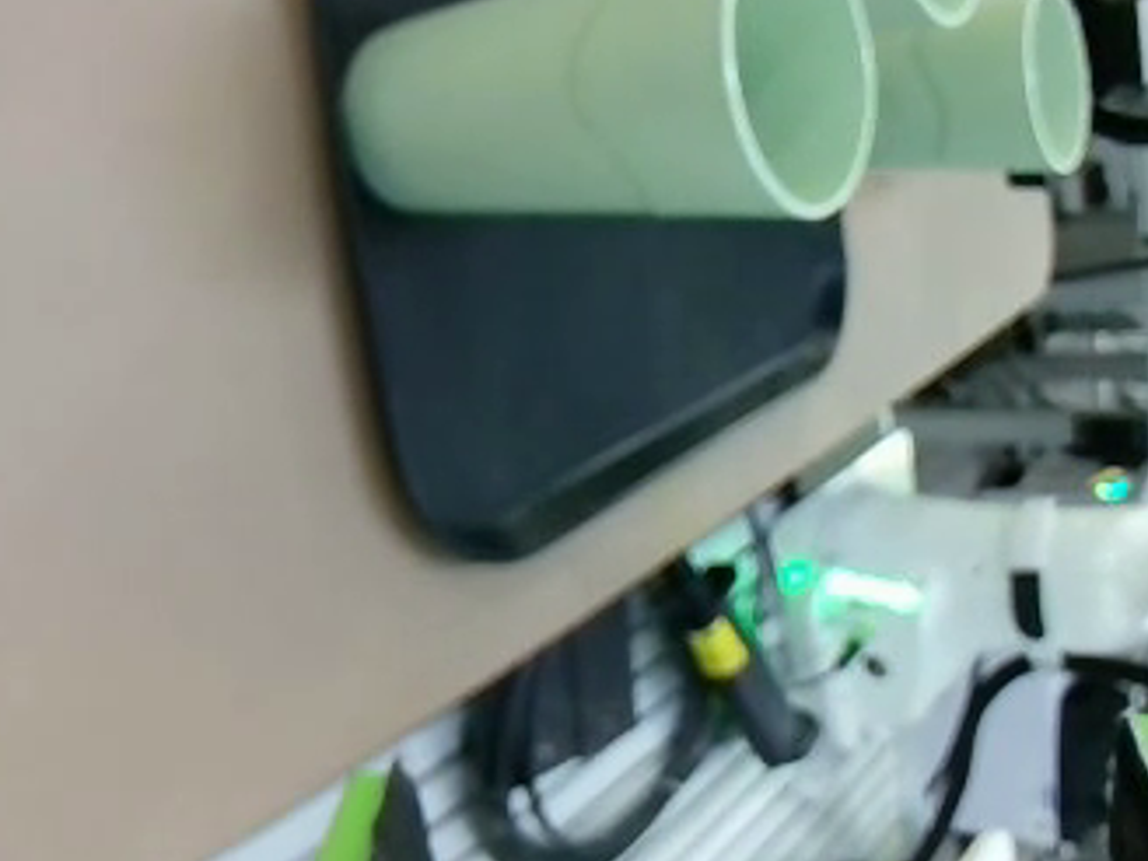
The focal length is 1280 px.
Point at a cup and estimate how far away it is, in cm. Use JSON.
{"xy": [673, 78], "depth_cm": 32.8}
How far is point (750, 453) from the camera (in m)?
0.626
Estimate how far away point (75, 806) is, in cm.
32.1
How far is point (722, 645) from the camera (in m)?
0.801
